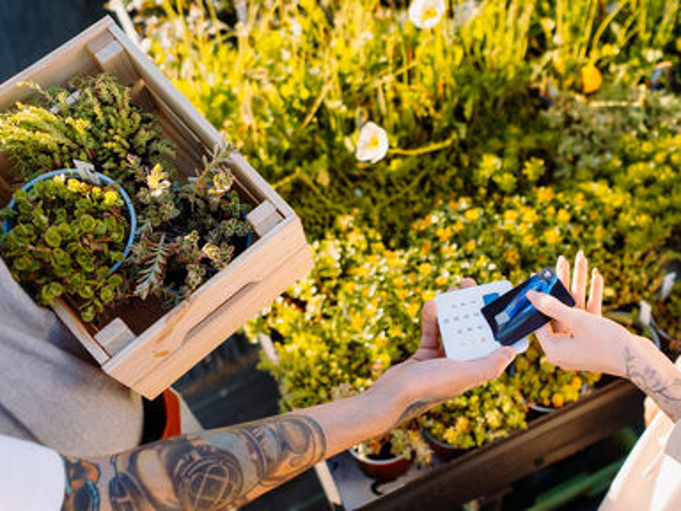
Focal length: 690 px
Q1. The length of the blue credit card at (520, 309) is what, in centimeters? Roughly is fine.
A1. 9

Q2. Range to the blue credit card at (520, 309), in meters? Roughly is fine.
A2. 0.71

